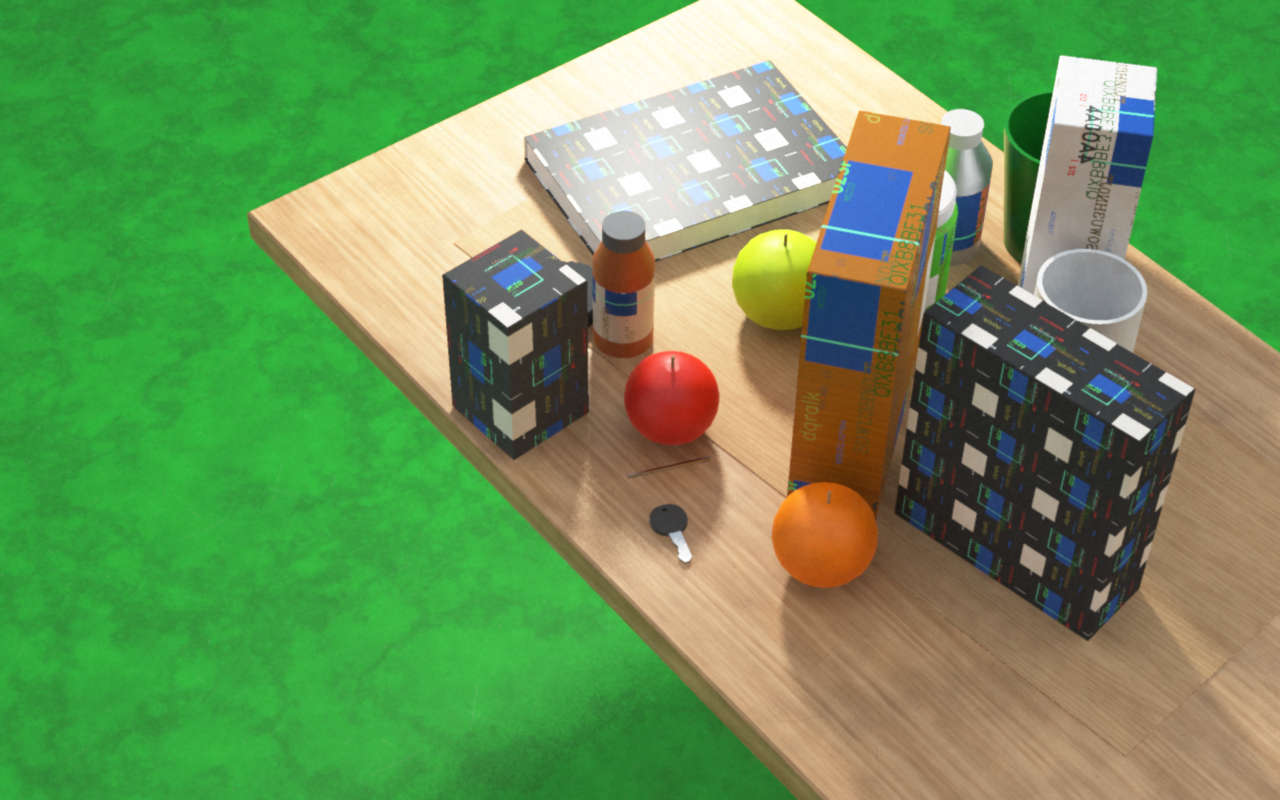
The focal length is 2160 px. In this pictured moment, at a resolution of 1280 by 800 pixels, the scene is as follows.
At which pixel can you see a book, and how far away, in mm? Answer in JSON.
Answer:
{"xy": [692, 161], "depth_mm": 1659}

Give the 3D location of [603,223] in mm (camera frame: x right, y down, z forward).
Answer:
(-25, -121, 1484)

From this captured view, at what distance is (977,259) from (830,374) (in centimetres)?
31.5

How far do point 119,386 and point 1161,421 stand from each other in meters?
1.454

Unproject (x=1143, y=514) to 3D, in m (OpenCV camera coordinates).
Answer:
(0.308, 0.070, 1.322)

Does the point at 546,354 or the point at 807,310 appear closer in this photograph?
the point at 807,310

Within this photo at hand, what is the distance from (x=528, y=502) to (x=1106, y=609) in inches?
15.23

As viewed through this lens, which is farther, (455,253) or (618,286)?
(455,253)

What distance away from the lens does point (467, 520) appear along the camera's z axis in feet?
7.471

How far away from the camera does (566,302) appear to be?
55.75 inches

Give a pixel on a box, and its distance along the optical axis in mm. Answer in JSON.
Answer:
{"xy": [1038, 449], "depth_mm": 1306}

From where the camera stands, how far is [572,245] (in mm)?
1629

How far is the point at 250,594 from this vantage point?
220.6 cm

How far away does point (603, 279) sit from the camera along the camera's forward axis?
149.8 cm

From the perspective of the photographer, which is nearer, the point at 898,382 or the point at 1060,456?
the point at 1060,456

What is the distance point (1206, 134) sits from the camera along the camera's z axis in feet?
8.944

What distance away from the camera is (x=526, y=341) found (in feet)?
4.625

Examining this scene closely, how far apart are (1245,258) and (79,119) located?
4.746ft

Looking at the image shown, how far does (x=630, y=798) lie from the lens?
204.2cm
